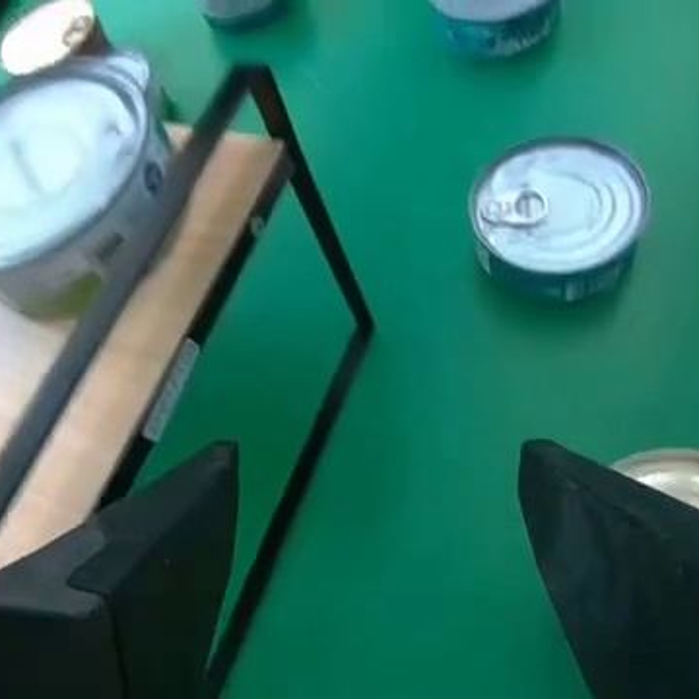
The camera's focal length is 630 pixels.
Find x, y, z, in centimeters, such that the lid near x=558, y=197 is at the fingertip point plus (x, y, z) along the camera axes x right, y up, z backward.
[10.8, 9.9, -20.6]
